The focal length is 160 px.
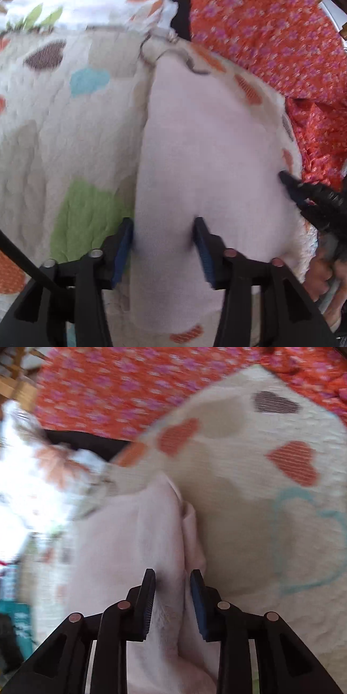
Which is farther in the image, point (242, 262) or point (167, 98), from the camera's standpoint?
point (167, 98)

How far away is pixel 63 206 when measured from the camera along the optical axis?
0.115 meters

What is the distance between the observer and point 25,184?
103 mm

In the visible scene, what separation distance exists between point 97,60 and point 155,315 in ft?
0.970

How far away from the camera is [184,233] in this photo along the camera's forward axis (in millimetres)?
111

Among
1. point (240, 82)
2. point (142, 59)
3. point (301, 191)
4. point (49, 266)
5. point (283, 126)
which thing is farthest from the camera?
point (283, 126)

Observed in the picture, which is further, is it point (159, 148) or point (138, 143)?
point (138, 143)

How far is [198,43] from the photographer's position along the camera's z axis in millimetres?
335

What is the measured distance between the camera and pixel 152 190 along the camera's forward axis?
11.3cm

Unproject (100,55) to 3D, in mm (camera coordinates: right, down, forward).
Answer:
(-102, -174, 177)

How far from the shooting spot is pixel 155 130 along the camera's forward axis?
0.129 m

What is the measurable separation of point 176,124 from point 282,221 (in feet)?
0.584

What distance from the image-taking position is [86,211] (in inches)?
4.81

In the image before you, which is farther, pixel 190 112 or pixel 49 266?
pixel 190 112

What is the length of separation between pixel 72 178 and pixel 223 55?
18.37 inches

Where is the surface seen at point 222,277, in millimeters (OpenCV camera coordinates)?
(23, 47, 61)

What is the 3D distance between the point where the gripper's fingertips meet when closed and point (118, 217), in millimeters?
39

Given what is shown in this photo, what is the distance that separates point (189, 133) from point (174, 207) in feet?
0.223

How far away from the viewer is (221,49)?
0.344 metres

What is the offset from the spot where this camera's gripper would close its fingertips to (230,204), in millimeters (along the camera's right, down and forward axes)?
(61, -11, 14)

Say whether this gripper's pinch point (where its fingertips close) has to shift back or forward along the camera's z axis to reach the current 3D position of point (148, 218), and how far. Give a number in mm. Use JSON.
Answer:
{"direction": "back", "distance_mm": 24}

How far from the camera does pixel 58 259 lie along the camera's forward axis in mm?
98

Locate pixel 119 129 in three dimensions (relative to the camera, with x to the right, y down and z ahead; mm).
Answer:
(-55, -45, 157)

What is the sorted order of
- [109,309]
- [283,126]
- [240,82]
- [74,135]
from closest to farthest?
[109,309] < [74,135] < [240,82] < [283,126]

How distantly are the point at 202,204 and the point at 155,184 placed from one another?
4.2 cm

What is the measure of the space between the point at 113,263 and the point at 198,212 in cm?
7.6

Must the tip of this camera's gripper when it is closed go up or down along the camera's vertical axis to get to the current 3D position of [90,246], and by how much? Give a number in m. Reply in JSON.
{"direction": "down", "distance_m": 0.022}
